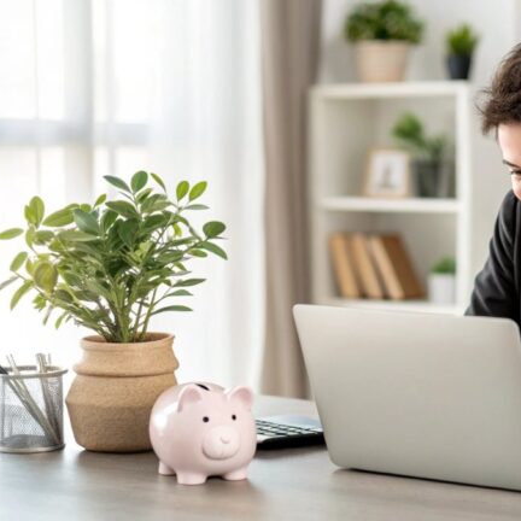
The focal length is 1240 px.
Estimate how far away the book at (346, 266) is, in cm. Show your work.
Opposite edges: (334, 232), (352, 299)
True span ≈ 22.3 cm
Span in pixels = √((352 - 334)² + (299 - 232)²) = 69 px
Depth = focal length × true span / span in pixels = 1240 × 22.3 / 69 = 400.8 cm
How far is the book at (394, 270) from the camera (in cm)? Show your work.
Opposite edges: (383, 233), (409, 300)
True span ≈ 23.3 cm
Span in pixels = √((409 - 383)² + (300 - 233)²) = 72 px
Depth = focal length × true span / span in pixels = 1240 × 23.3 / 72 = 401.3 cm
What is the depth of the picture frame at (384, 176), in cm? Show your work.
Opposite edges: (387, 148), (387, 198)
True span ≈ 16.1 cm
Span in pixels = 198 - 148 = 50 px
Depth = focal length × true span / span in pixels = 1240 × 16.1 / 50 = 399.3 cm
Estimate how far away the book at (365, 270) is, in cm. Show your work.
Opposite edges: (355, 233), (377, 299)
True span ≈ 22.6 cm
Span in pixels = √((377 - 355)² + (299 - 233)²) = 70 px
Depth = focal length × true span / span in pixels = 1240 × 22.6 / 70 = 400.3 cm
